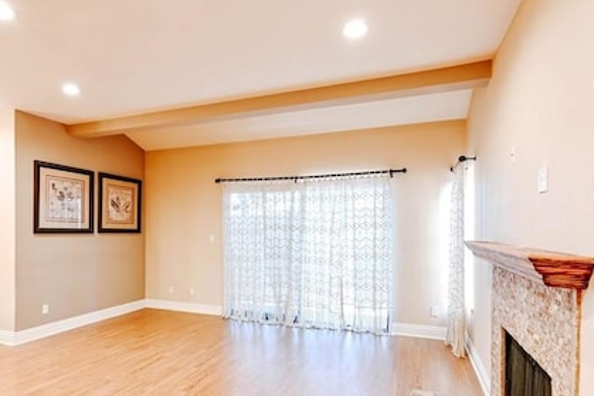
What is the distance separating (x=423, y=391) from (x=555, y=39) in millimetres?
2459

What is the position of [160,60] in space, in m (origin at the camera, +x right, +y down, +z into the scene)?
(-1.07, -1.06, 2.87)

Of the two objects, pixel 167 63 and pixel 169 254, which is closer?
pixel 167 63

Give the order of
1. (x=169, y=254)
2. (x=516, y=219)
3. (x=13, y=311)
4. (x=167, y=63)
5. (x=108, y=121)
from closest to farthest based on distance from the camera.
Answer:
(x=516, y=219) < (x=167, y=63) < (x=13, y=311) < (x=108, y=121) < (x=169, y=254)

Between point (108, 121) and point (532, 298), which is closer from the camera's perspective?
point (532, 298)

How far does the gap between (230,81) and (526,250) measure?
255 cm

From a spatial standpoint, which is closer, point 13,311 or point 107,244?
point 13,311

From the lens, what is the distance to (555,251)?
171 centimetres

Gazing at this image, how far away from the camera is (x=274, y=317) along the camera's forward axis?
502 centimetres

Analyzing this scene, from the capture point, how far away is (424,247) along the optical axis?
15.2 feet

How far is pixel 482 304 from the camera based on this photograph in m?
3.29

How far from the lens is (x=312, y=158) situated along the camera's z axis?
511 centimetres

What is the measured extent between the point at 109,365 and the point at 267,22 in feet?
10.4

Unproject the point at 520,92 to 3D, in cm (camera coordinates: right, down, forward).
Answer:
(121, -56, 232)

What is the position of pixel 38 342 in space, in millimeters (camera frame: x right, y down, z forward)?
(-2912, 1627, 3689)

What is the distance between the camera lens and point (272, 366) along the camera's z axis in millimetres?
3379

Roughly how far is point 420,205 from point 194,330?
318cm

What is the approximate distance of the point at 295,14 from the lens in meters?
2.40

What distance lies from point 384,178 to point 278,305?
7.06ft

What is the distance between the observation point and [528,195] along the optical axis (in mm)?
2133

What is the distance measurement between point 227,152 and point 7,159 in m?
2.77

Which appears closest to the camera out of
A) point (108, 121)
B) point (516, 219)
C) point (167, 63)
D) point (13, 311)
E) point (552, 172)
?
point (552, 172)

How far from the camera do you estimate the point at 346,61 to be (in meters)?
3.05
